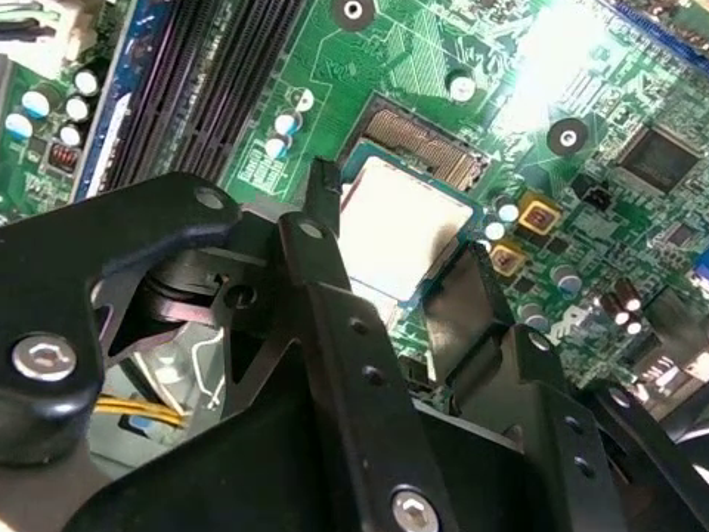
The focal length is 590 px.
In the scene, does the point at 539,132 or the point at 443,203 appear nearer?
the point at 443,203

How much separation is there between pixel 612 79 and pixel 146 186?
137mm

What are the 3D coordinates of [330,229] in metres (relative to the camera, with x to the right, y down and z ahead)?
(-0.005, -0.007, 0.119)

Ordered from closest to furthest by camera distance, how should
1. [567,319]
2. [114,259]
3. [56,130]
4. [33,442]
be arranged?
[33,442] → [114,259] → [56,130] → [567,319]

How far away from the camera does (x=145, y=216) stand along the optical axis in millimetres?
94

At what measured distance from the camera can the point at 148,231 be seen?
91 millimetres

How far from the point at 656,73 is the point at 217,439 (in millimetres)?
163

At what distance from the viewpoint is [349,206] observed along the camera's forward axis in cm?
14.4

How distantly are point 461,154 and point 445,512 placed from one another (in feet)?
0.437

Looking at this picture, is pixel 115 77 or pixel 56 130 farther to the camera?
pixel 56 130

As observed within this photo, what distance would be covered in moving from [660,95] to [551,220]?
0.156 feet

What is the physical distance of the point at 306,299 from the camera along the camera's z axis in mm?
90

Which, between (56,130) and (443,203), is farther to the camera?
(56,130)

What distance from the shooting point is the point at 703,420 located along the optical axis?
16.8 centimetres

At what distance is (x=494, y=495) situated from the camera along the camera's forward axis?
81 mm

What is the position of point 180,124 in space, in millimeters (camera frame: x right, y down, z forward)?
(-52, -43, 176)

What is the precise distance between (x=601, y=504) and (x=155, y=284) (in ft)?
0.259

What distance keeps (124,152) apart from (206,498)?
14.1 cm

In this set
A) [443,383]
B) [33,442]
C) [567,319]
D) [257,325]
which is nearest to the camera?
[33,442]

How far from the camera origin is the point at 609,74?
169mm

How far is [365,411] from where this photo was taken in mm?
73

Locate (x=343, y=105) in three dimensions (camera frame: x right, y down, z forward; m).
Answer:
(-0.003, -0.048, 0.176)

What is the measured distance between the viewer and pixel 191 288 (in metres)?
0.105
